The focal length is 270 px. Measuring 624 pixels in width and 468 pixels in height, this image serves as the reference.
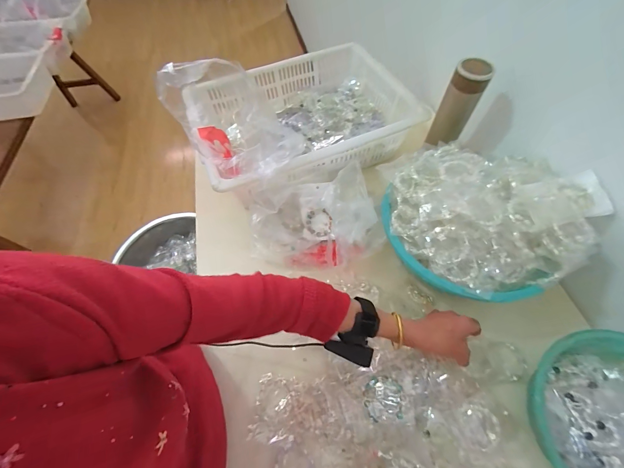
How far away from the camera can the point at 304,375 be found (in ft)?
1.517

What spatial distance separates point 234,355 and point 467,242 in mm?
434

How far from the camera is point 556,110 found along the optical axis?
0.886 meters

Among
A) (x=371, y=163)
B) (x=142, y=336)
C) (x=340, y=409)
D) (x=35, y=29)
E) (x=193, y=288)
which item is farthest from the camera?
(x=35, y=29)

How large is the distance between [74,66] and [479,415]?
9.570 feet

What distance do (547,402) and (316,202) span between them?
1.573 feet

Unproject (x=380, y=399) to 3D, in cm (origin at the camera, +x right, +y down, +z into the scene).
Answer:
(10.2, 24.6, 40.3)

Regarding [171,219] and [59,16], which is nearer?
[171,219]

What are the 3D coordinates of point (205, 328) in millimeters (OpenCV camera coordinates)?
(-106, 94, 270)

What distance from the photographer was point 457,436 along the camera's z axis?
1.246 feet

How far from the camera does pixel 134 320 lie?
213 mm

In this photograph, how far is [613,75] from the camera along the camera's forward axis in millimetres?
777

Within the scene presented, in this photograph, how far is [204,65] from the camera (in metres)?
0.546

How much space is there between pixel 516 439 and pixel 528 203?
352 mm

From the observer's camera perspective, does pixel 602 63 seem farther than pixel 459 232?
Yes

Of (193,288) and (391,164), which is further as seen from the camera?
(391,164)

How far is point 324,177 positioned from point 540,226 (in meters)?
0.407

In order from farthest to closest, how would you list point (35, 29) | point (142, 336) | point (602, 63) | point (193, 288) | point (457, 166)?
point (35, 29), point (602, 63), point (457, 166), point (193, 288), point (142, 336)

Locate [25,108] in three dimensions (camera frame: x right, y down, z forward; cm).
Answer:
(-148.6, -65.3, 140.3)

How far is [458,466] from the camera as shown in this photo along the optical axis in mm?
356

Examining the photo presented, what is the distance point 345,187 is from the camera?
50.8 cm

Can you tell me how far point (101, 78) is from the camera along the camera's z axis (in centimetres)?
215.0

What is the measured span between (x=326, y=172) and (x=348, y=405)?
454 mm
